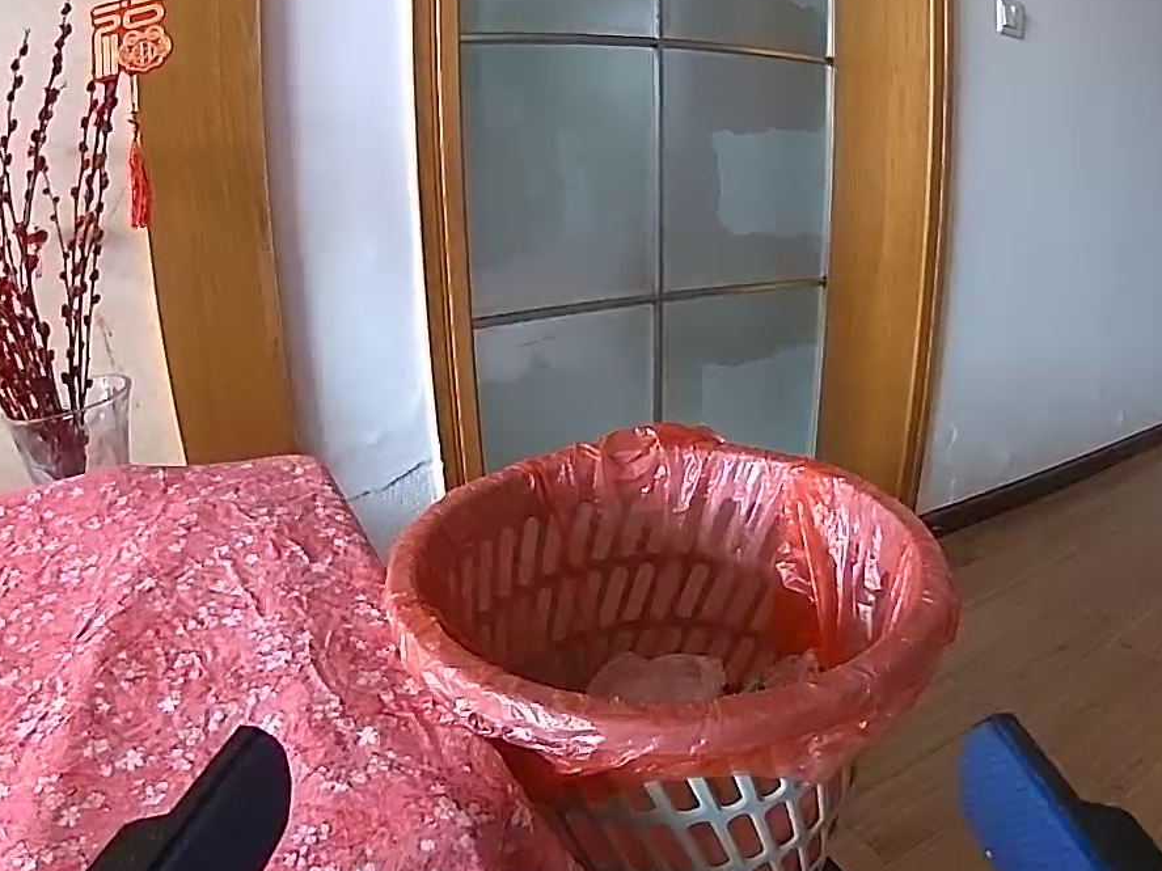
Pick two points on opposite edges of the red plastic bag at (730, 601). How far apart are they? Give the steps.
Actual span ≈ 26.4 cm
Endpoints: (387, 607), (958, 598)
Apparent span = √((958 - 387)² + (607 - 598)²) = 571 px
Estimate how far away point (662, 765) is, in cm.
28.9
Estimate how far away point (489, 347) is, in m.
1.451
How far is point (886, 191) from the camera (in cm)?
150.2
